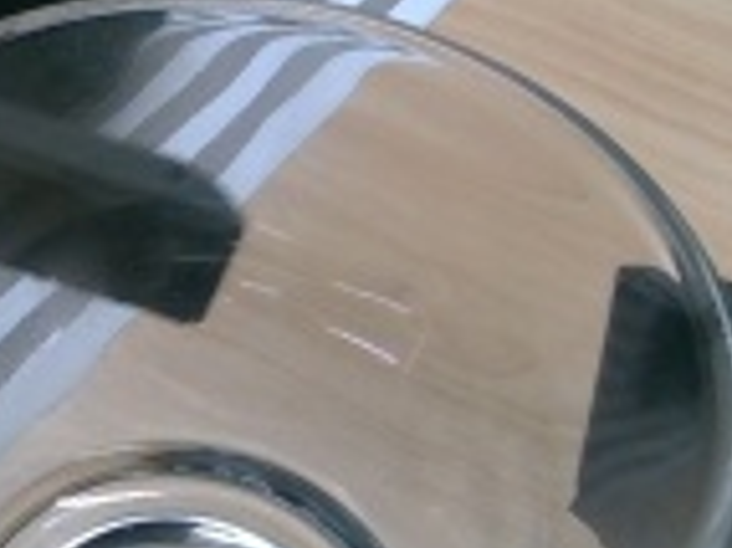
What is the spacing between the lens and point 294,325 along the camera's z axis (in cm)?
12.8

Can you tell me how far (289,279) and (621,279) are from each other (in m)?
0.04

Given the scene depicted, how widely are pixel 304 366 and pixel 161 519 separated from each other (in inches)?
1.12

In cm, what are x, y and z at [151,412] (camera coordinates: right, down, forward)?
(-2.7, 1.7, 13.6)

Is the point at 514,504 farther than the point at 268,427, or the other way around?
the point at 268,427

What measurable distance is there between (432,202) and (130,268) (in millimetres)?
34

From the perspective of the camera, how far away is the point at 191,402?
0.14 metres

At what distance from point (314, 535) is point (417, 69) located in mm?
61

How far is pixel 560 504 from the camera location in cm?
10.2

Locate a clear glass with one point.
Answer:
[238,417]

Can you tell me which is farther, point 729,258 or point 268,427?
point 729,258

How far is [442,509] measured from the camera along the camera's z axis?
0.12 m

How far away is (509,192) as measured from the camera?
10.3 cm

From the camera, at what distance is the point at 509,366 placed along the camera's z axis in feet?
0.36

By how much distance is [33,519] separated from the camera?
0.13 meters

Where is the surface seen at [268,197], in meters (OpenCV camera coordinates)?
(-0.011, -0.008, 0.119)

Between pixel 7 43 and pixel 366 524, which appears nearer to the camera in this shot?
pixel 7 43

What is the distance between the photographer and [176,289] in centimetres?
12.6
